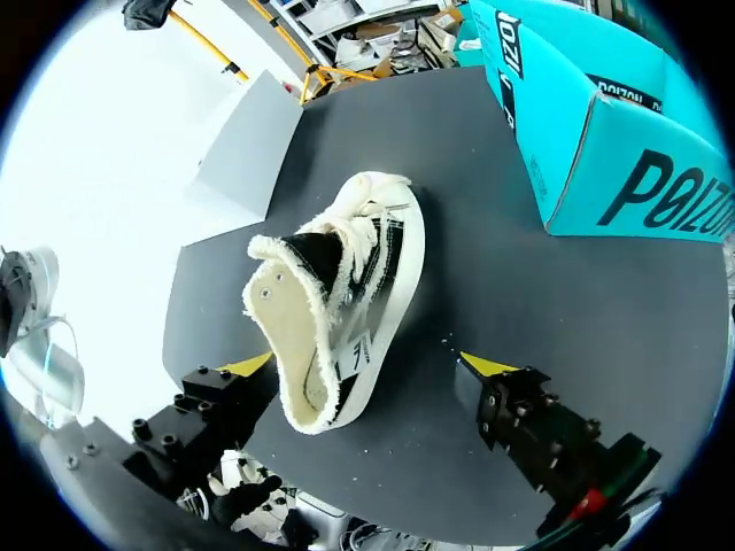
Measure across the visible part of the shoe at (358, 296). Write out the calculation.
Real span ≈ 14.9 cm
Opposite edges: (264, 333), (420, 272)
Span in the image = √((420 - 264)² + (333 - 272)²) = 168 px
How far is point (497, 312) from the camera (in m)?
0.19
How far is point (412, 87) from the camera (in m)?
0.32
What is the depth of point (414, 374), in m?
0.20
